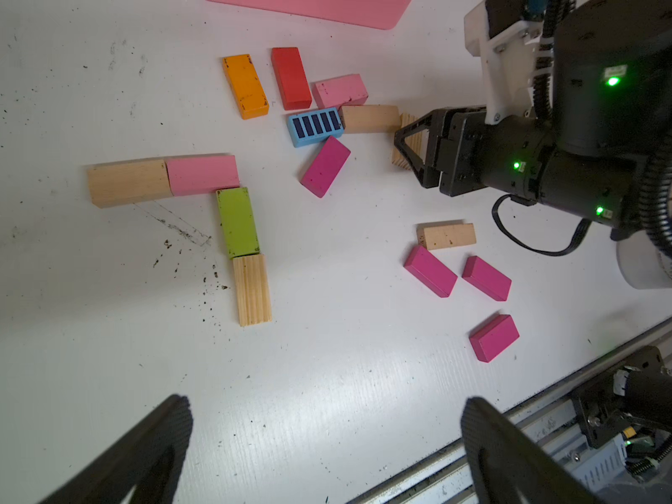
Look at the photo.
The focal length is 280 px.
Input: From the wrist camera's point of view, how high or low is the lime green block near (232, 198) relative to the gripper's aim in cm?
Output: 1.0 centimeters up
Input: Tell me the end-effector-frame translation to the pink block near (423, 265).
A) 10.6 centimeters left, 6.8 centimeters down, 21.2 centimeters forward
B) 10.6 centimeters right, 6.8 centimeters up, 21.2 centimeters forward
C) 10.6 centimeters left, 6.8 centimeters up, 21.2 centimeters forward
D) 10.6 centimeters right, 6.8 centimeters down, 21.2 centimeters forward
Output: D) 10.6 centimeters right, 6.8 centimeters down, 21.2 centimeters forward
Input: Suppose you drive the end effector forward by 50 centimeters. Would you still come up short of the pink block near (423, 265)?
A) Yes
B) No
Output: B) No
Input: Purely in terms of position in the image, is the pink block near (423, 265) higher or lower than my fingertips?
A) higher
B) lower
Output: A) higher
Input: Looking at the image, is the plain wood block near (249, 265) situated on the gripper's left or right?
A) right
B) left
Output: B) left
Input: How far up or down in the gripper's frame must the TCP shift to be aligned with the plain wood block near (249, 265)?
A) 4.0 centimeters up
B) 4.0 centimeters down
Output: B) 4.0 centimeters down
